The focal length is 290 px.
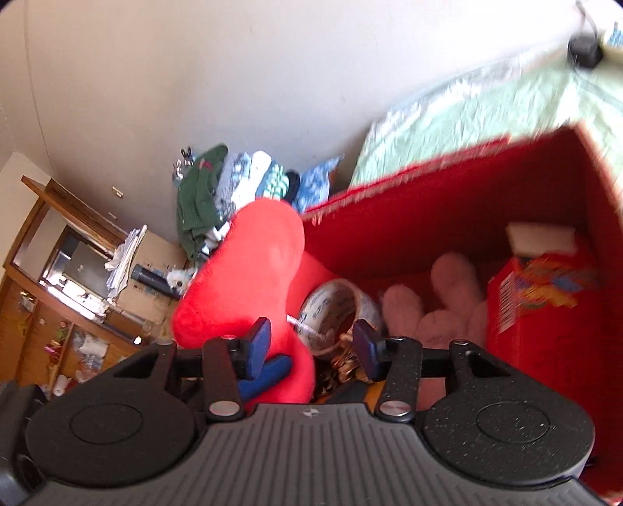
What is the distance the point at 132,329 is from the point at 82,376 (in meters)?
1.235

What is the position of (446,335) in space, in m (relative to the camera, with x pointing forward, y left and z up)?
(0.188, -0.096, -0.059)

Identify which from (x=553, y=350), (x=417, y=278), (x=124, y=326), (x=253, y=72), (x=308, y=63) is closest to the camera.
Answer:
(x=553, y=350)

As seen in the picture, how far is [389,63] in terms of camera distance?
431mm

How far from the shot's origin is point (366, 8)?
34.7 centimetres

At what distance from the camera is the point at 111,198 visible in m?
1.456

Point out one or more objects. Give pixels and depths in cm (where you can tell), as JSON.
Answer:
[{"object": "red box", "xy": [428, 218], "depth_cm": 20.4}, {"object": "pale green sheet", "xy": [487, 113], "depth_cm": 32.1}, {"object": "tape roll", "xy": [335, 311], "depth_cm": 28.8}, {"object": "red carton", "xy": [541, 300], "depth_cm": 12.4}, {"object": "pink plush", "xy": [462, 297], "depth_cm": 20.1}, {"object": "black plug", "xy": [584, 51]}]

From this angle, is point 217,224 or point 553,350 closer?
point 553,350

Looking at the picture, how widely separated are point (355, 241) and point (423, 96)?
0.372 m

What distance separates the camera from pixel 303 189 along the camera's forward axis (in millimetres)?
619

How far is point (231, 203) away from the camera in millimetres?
536

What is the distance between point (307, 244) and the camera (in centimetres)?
28.5

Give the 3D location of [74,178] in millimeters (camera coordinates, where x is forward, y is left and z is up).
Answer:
(1397, 1570, 497)

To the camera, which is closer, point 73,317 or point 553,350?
point 553,350

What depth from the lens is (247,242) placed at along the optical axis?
20.2 cm

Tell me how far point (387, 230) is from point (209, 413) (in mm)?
204

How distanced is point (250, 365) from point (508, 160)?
0.561 feet

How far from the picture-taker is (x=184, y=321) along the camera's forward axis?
16.5 centimetres
